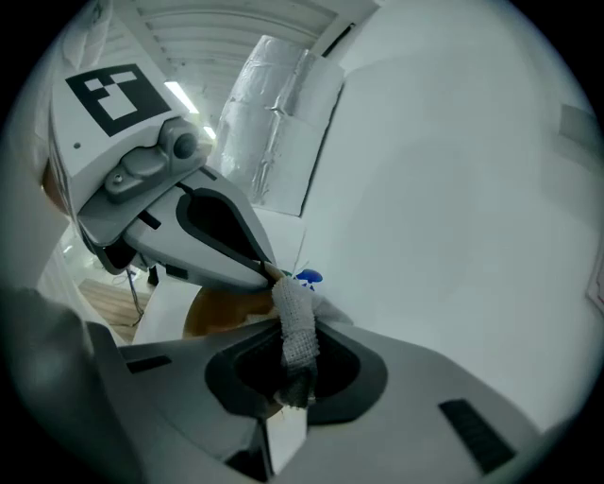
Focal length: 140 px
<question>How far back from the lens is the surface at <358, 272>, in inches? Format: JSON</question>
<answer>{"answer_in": 11.0}</answer>
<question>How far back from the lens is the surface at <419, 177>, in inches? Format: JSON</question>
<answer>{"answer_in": 7.3}</answer>
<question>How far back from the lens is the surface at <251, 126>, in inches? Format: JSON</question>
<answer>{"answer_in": 14.8}</answer>
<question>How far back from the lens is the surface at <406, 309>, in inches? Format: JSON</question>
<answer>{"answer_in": 7.0}</answer>
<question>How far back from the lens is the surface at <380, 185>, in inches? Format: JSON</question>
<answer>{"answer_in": 10.1}</answer>
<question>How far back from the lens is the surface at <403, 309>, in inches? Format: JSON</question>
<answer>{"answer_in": 7.2}</answer>
